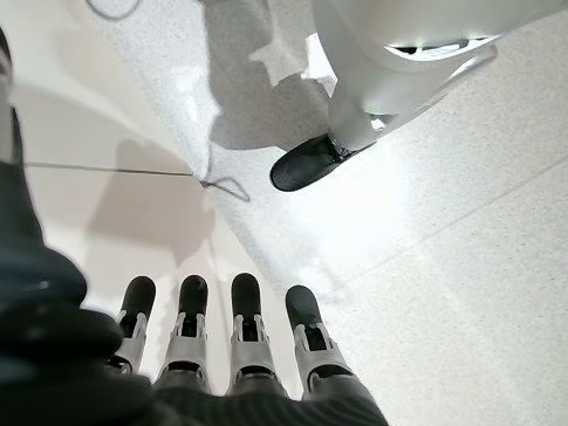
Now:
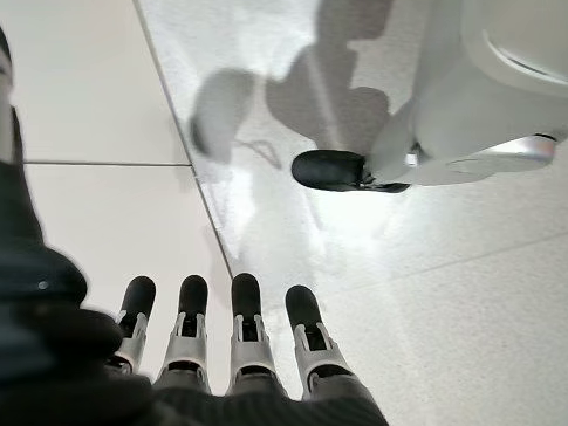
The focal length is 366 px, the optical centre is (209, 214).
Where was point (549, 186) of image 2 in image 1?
[546, 111]
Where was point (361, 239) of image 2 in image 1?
[381, 208]
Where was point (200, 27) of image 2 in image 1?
[170, 42]
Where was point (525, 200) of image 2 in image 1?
[528, 130]
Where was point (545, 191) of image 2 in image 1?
[543, 117]
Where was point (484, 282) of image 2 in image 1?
[513, 220]
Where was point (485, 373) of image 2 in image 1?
[542, 312]
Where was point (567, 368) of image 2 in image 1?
out of view
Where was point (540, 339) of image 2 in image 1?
out of view
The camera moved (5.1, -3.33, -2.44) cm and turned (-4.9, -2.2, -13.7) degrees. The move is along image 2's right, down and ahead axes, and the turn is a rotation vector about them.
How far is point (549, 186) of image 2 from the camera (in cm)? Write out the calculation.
In image 1: (546, 111)
Lens distortion: too large to triangulate
Depth by eye ~ 57.0 cm
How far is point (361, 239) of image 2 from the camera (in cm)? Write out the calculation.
In image 1: (381, 208)
Lens distortion: small
With the camera's turn undone = (381, 208) rotated by (4.9, 2.2, 13.7) degrees = (399, 220)
Shift in x = 399 - 361 = 38 px
Pixels from centre = 399 - 209 = 190 px
Depth = (focal length * move right - pixels from centre * move ahead) / shift = (366 * 5.1 - 190 * (-2.44)) / 38 = (1866.6 - (-463.6)) / 38 = 2330.2 / 38 = 61.3 cm
